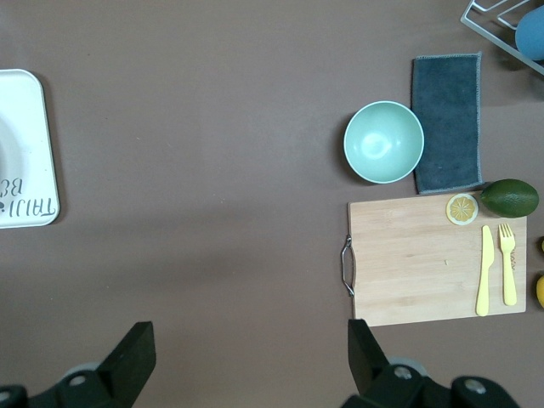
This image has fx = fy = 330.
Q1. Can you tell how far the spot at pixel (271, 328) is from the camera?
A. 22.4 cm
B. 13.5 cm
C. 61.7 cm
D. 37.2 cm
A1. C. 61.7 cm

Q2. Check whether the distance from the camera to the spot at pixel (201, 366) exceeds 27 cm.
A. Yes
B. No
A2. A. Yes

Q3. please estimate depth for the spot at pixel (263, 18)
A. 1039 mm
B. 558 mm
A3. B. 558 mm

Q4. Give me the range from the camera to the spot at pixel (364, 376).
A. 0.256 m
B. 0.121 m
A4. B. 0.121 m

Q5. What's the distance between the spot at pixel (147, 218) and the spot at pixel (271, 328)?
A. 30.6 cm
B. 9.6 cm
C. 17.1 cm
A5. A. 30.6 cm

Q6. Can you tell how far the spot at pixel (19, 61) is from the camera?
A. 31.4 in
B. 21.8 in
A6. B. 21.8 in

